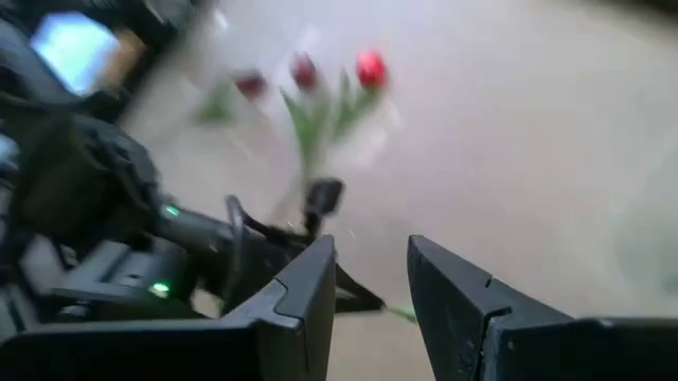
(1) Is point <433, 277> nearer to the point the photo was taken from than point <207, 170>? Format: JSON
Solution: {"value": true}
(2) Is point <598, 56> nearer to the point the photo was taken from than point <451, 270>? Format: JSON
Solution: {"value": false}
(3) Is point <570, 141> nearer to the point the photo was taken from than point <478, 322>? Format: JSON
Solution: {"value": false}
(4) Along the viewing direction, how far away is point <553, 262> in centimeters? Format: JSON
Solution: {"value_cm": 36.0}
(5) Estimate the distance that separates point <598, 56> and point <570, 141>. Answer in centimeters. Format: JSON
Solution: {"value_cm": 10.4}
